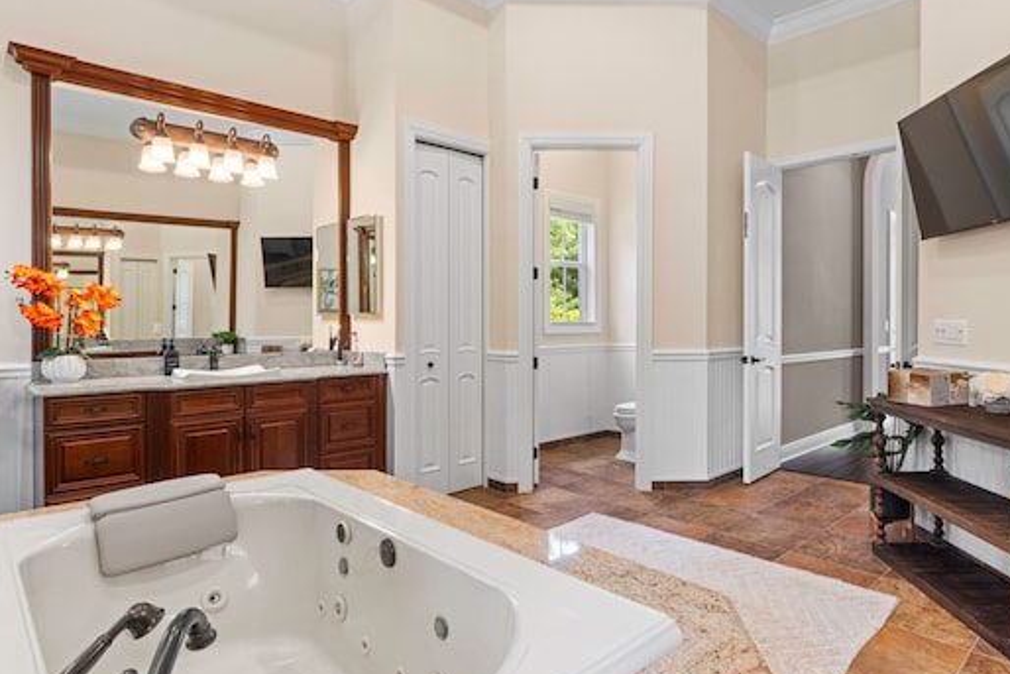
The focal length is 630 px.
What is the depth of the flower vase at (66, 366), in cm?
276.0
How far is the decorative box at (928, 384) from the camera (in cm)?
258.8
